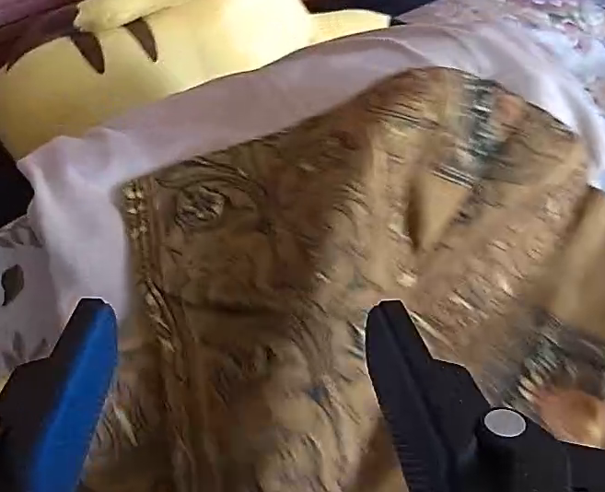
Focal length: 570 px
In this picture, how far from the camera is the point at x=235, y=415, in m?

It's roughly 0.158m from the lens.

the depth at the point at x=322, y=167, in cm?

It's 20.0cm away.

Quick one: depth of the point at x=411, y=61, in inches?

Estimated at 10.5in.

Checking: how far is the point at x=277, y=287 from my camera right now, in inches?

It's roughly 6.9in from the lens.

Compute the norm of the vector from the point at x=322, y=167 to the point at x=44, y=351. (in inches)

Around 4.9in, point to point.

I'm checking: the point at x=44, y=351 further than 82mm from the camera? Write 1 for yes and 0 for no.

1

